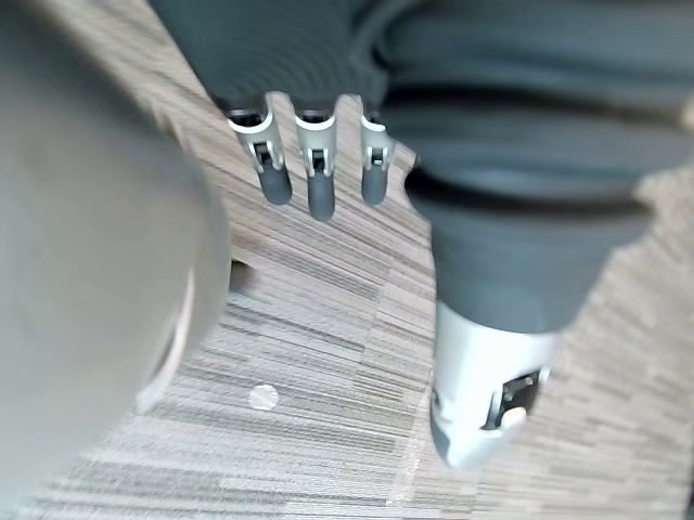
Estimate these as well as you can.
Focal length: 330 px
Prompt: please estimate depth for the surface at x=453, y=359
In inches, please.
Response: 3.5 in.

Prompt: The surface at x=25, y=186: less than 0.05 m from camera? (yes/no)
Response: No.

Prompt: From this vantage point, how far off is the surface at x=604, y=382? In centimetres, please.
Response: 125.0 cm.

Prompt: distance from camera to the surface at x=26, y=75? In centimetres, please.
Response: 8.0 cm.

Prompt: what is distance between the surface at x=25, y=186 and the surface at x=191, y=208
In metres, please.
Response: 0.070 m.

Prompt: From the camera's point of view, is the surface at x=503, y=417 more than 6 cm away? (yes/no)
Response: Yes.

